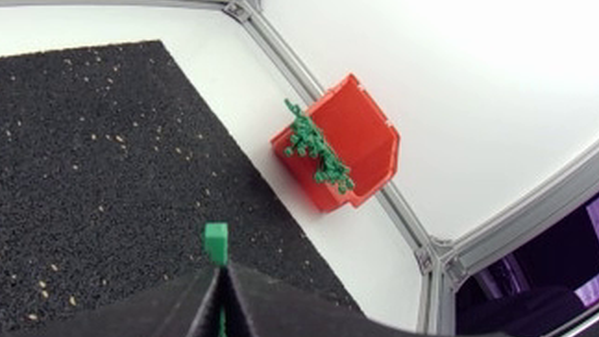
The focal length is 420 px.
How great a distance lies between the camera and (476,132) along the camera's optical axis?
79.5cm

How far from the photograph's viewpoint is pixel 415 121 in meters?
0.826

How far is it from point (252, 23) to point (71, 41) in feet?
1.602

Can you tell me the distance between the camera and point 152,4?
0.573 metres

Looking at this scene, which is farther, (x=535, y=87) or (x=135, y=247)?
(x=535, y=87)

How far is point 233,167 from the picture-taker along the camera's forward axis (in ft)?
1.559

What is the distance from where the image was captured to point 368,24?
793 millimetres

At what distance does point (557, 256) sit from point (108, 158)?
2.053m

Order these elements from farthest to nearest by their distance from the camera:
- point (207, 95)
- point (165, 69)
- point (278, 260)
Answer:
point (207, 95), point (165, 69), point (278, 260)

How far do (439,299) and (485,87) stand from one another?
407mm

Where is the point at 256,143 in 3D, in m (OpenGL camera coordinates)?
(-0.059, 0.034, -0.574)

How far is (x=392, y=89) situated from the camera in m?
0.819

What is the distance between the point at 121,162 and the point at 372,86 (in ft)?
1.967

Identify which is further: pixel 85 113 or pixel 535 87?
pixel 535 87

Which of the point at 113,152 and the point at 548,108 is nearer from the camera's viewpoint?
the point at 113,152

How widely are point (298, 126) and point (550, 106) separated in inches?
22.91

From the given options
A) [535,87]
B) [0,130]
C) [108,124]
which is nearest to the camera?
[0,130]

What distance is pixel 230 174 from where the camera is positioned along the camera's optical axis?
46.1 cm

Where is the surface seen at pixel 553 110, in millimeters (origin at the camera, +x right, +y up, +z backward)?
(521, 112, -732)

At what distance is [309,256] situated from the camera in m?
0.496

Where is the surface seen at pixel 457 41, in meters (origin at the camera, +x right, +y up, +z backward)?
(0.315, 0.240, -0.752)

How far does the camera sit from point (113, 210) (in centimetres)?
30.3

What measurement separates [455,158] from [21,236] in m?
0.783
